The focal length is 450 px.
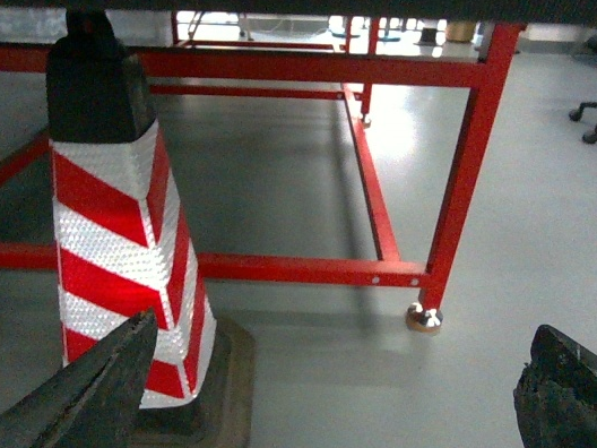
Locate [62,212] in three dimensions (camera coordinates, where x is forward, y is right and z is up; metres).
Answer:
(0.550, -0.290, 0.015)

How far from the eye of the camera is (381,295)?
1.09m

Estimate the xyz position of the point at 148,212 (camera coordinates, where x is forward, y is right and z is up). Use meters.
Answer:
(0.563, -0.187, 0.015)

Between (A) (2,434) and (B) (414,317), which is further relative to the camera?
(B) (414,317)

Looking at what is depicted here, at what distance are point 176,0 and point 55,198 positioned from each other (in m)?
0.47

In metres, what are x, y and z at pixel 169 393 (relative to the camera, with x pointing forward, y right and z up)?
(0.683, -0.197, -0.257)

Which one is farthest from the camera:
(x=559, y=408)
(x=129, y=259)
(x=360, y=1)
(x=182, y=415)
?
(x=182, y=415)

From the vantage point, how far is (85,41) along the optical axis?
0.49 metres

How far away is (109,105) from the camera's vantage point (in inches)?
19.87

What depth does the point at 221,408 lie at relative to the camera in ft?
2.54

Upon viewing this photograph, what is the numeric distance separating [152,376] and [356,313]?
50.9cm

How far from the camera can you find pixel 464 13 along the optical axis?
0.523ft

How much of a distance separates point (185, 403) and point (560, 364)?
27.38 inches

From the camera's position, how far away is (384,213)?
3.741 feet

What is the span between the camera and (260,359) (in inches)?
35.85

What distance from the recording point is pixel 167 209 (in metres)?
0.63

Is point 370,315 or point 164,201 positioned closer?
point 164,201

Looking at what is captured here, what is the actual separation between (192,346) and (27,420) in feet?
2.18

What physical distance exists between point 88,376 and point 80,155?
0.51 m

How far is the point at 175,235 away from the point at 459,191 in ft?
1.66

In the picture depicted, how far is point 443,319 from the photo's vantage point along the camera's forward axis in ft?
3.39

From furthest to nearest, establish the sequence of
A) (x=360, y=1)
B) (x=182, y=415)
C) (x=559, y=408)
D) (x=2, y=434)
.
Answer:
(x=182, y=415), (x=360, y=1), (x=559, y=408), (x=2, y=434)

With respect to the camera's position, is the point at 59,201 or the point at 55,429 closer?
the point at 55,429
